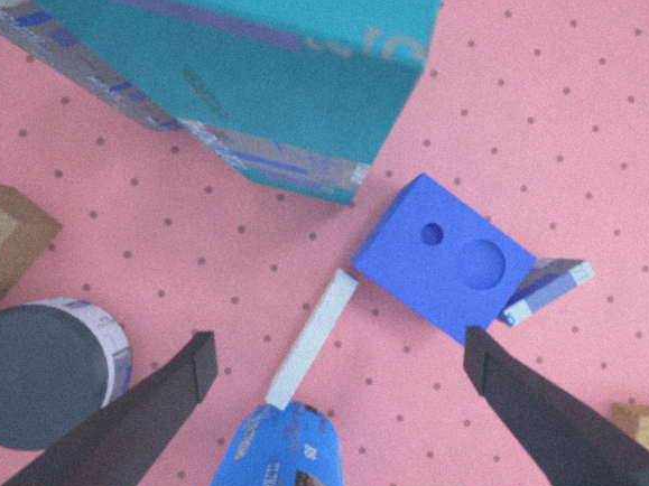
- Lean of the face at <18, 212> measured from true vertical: 0 deg
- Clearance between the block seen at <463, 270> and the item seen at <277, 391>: 0.2in
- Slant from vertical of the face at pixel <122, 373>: 0 deg
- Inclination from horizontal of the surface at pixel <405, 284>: 0 deg
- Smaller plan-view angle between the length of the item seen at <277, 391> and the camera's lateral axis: 59 deg
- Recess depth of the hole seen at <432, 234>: 0.3in
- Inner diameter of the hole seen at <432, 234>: 0.5in
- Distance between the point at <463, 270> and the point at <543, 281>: 2.2in
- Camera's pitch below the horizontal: 89 deg
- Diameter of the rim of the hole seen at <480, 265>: 1.1in
